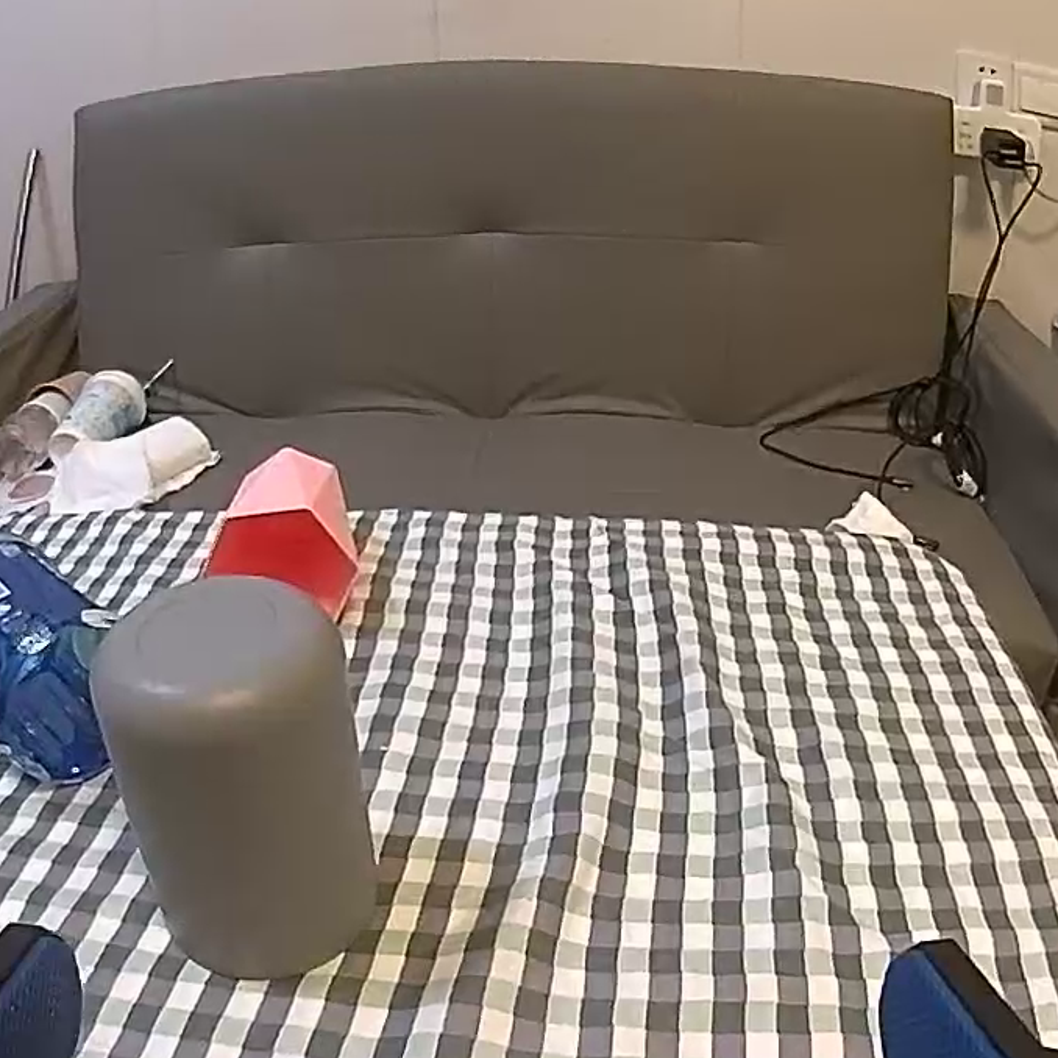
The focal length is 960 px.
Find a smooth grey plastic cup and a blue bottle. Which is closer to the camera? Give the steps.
Smooth grey plastic cup: at (220, 685), depth ~ 22.4 cm
Blue bottle: at (3, 629), depth ~ 31.3 cm
Depths: 22.4 < 31.3
Answer: smooth grey plastic cup
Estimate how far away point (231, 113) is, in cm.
105.8
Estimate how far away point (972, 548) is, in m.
0.888
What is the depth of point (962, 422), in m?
1.037
